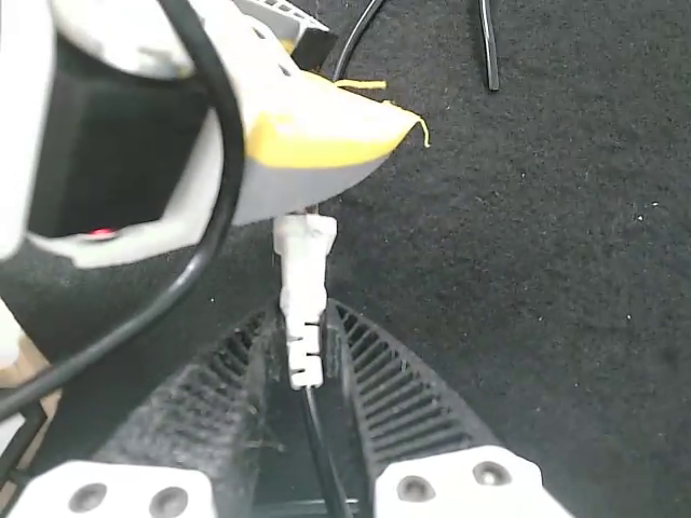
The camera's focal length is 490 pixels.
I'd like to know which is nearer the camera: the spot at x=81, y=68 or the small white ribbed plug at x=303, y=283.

The spot at x=81, y=68.

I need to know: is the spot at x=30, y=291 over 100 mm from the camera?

Yes.

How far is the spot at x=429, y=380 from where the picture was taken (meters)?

About 0.099 m.

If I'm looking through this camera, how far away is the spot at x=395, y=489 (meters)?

About 0.074 m.

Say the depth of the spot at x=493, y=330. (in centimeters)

About 19.7 cm.

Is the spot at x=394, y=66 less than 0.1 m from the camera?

No.

